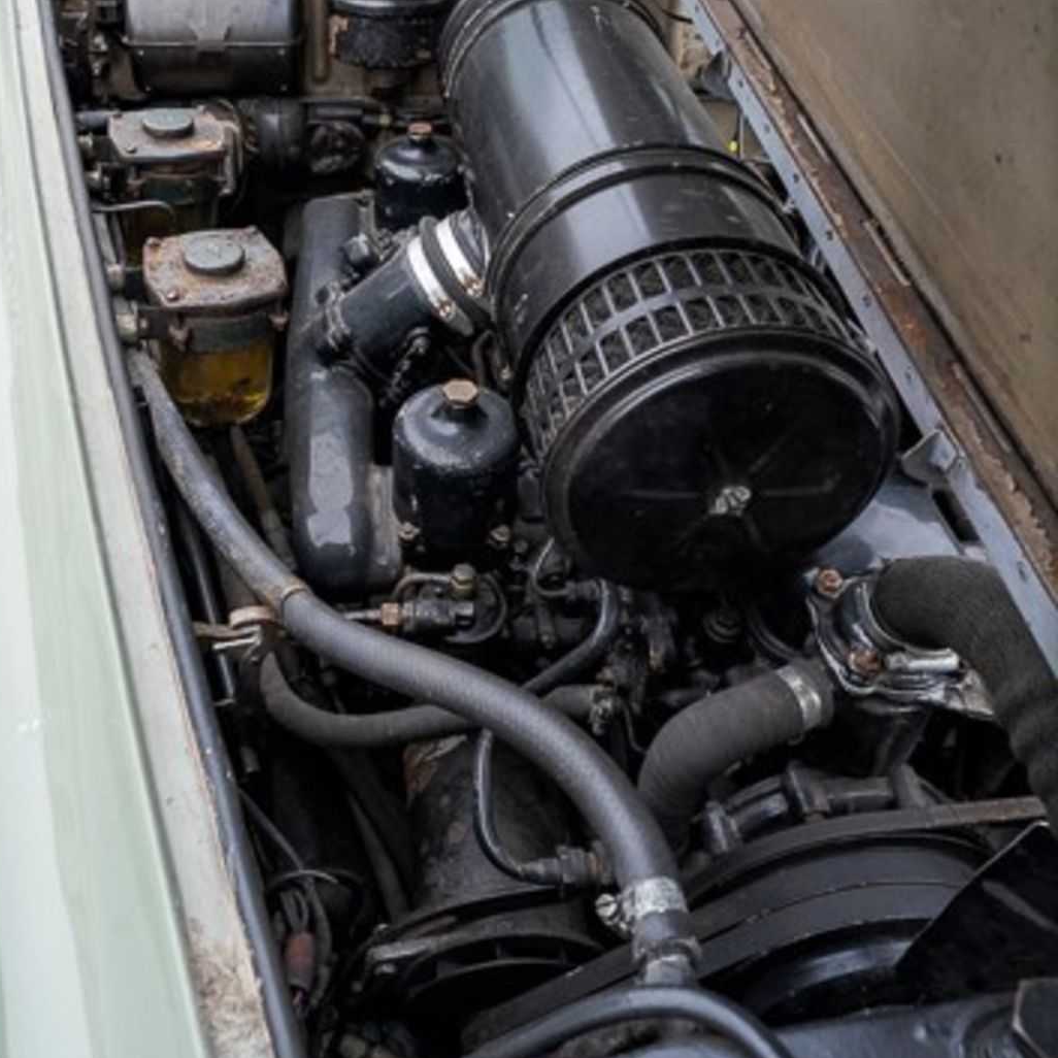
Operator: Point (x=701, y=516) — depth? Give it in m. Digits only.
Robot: 1.041
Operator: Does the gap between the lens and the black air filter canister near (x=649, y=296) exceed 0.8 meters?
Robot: yes
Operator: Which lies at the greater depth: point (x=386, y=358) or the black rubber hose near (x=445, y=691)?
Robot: point (x=386, y=358)
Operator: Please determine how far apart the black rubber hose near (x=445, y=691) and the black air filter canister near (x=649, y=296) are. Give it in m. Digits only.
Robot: 0.256
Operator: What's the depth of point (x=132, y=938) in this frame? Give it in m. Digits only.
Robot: 0.838
